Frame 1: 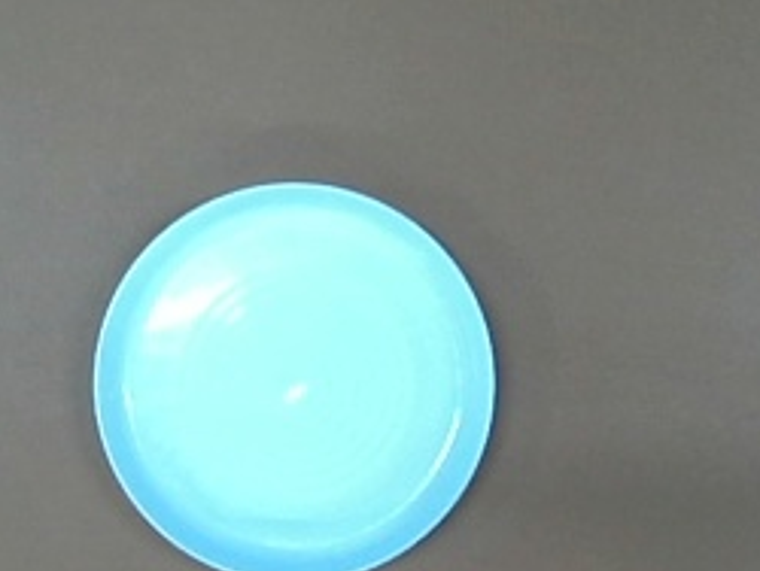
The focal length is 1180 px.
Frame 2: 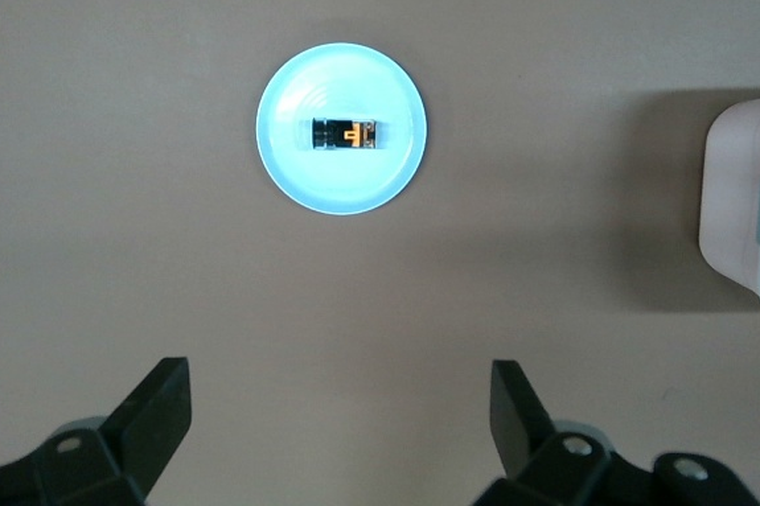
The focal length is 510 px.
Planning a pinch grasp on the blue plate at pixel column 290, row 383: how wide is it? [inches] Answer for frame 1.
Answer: For the blue plate at pixel column 290, row 383, the width is 7.4 inches.
